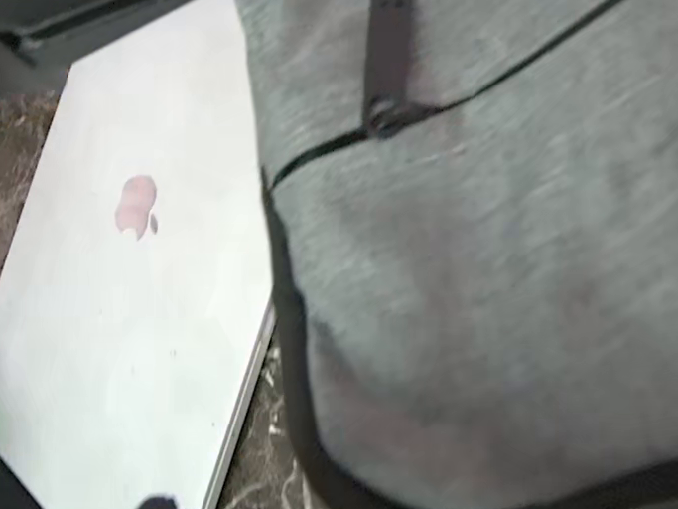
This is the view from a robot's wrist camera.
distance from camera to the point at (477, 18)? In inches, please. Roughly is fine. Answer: Its depth is about 5 in.
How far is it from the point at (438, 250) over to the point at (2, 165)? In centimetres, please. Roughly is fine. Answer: About 45 cm apart.
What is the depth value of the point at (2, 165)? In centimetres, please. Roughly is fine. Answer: It's 48 cm away.
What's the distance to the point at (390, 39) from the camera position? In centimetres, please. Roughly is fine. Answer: It's 12 cm away.
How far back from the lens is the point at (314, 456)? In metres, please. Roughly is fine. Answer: 0.12 m, roughly.
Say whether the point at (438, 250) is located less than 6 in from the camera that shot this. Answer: Yes.
